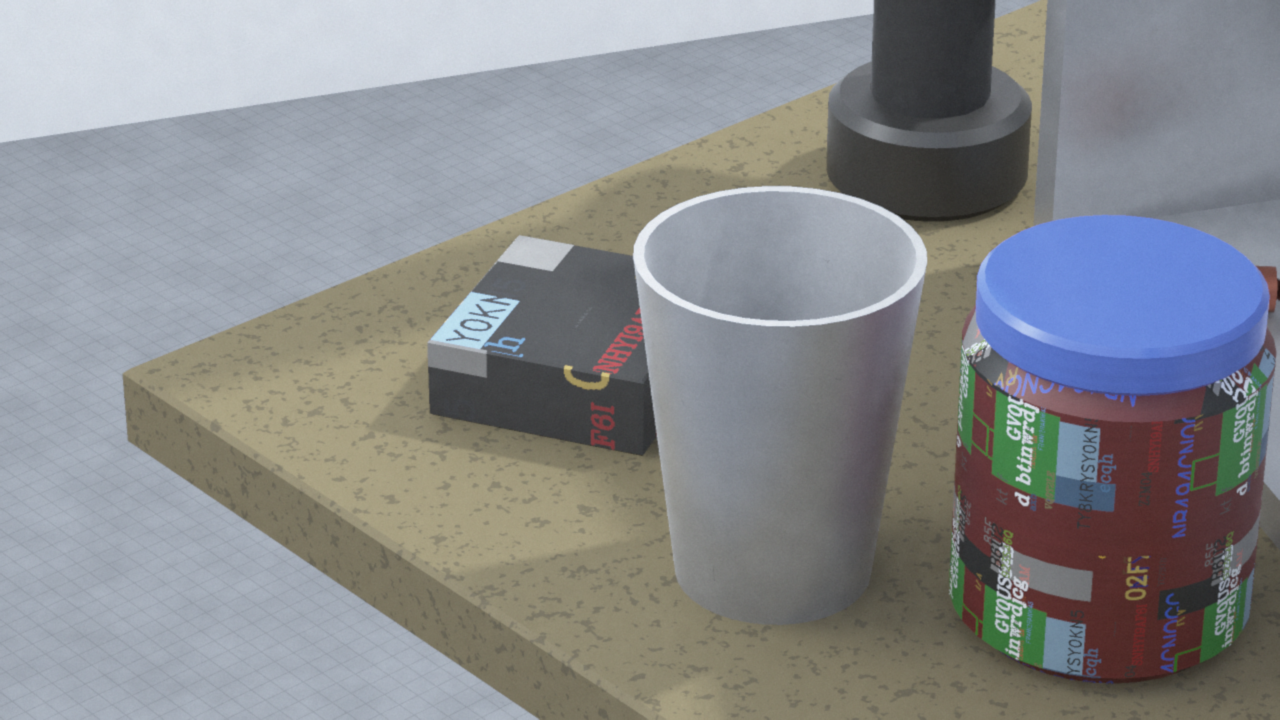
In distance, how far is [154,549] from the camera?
2826mm

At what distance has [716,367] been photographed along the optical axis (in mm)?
1020

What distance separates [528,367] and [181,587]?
5.474 feet

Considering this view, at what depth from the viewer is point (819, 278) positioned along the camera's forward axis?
108.4 cm

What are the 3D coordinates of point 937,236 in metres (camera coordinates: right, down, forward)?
(0.104, -0.043, 1.280)

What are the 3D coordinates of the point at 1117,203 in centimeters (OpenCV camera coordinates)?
(16.3, -5.4, 125.1)

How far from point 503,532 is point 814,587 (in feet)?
0.346

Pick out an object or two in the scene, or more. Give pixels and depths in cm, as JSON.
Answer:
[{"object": "cup", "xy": [777, 392], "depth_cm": 102.0}]

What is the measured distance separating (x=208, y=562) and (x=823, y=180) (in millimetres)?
1562

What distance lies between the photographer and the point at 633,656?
105.7 centimetres

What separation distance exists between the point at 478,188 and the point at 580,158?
0.111m

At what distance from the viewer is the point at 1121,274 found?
102.5 centimetres

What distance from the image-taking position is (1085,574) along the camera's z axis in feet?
3.351

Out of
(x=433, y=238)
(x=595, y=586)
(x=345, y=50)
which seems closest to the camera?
(x=595, y=586)

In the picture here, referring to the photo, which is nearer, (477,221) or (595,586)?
(595,586)

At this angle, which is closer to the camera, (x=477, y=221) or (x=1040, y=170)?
(x=1040, y=170)

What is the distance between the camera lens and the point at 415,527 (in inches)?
43.96

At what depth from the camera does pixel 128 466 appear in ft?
9.619
